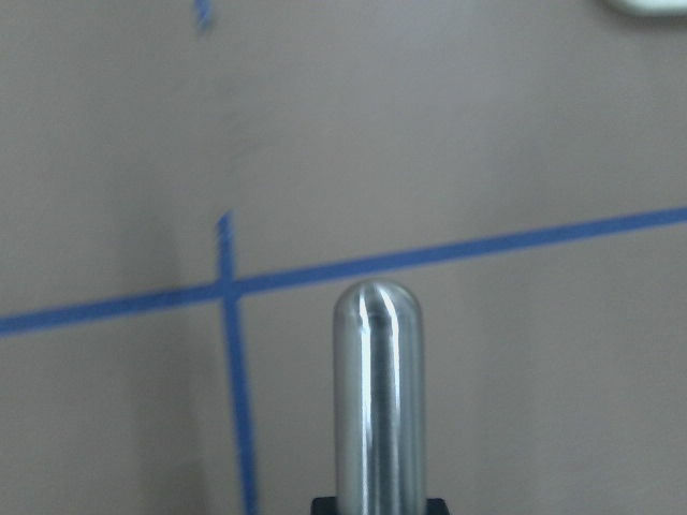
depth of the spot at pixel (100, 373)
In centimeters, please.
25.4 cm, roughly.
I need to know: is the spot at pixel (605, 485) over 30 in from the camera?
no
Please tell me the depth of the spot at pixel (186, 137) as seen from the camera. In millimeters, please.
About 274 mm.
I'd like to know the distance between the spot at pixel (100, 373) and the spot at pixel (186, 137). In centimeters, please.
Straight line: 13.2 cm.
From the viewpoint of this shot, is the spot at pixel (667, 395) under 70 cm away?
yes
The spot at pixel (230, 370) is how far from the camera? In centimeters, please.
It's roughly 26.2 cm from the lens.
